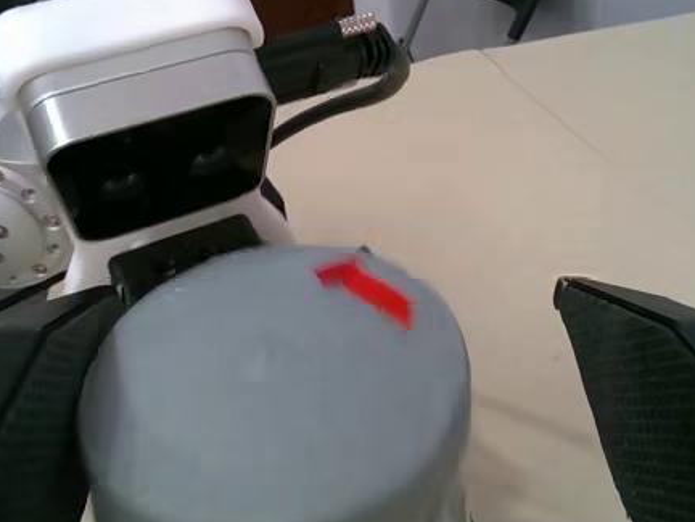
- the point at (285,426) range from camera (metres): 0.07
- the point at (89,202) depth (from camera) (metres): 0.11
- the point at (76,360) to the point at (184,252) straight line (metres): 0.06
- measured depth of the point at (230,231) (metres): 0.14
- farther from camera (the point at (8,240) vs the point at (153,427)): point at (8,240)
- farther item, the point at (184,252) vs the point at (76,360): point at (184,252)
